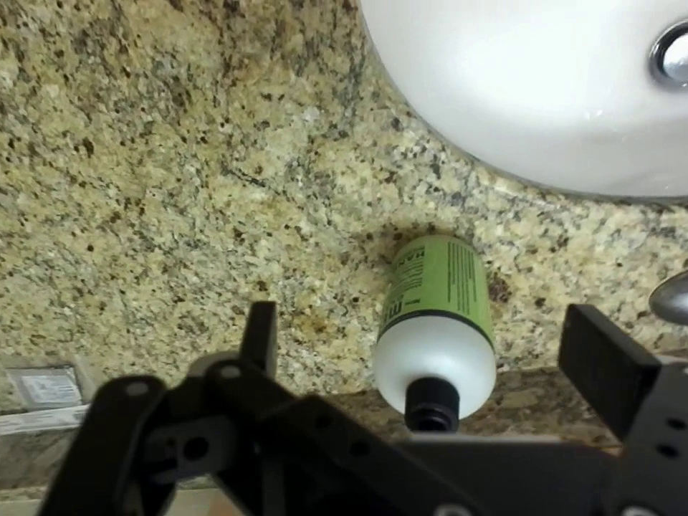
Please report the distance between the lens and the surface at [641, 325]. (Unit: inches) From the lens, the surface at [641, 325] is about 14.9 inches away.
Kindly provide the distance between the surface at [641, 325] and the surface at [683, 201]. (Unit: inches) The distance from the surface at [641, 325] to the surface at [683, 201] is 3.6 inches.
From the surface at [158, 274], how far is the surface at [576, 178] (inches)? The distance separating the surface at [158, 274] and the surface at [576, 178] is roughly 13.1 inches.
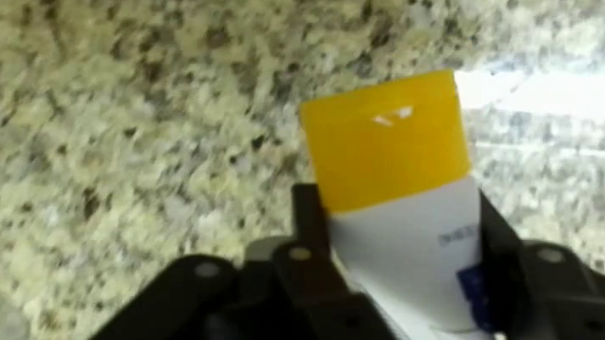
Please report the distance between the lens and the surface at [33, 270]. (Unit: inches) From the lens, the surface at [33, 270] is about 13.2 inches away.
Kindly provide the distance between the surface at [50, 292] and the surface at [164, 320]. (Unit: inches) The distance from the surface at [50, 292] to the surface at [164, 320] is 10.4 inches.
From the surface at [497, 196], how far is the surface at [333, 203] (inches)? The distance separating the surface at [497, 196] and the surface at [333, 203] is roughly 6.0 inches.
